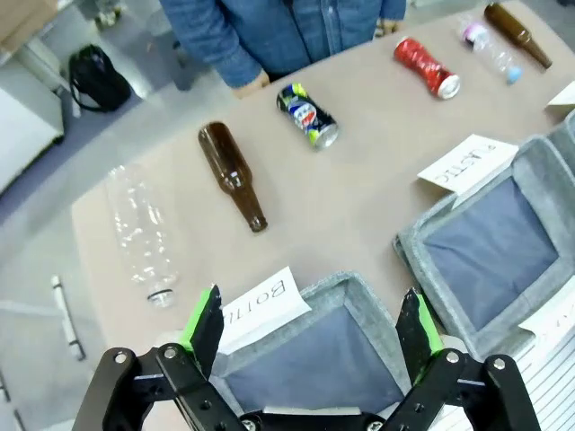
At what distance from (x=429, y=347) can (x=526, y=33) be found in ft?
2.278

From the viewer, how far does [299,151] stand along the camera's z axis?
0.471 meters

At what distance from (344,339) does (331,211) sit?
0.173 metres

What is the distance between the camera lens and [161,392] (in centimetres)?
8.9

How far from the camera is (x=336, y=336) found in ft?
1.294

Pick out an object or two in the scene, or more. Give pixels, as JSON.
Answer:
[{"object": "red can", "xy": [426, 65]}]

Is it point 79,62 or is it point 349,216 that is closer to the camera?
point 349,216

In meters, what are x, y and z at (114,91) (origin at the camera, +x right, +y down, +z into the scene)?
(-0.802, -0.633, 1.344)

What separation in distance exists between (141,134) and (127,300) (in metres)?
1.199

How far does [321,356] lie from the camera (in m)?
0.392

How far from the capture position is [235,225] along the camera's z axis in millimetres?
448

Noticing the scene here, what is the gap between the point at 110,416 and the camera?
0.216 ft

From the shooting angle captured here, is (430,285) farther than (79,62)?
No

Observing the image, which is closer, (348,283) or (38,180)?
(348,283)

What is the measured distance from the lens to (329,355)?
1.284 ft

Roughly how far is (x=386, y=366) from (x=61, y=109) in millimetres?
2032

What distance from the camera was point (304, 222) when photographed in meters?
0.445

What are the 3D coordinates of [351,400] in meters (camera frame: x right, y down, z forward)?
(0.091, 0.228, 0.371)
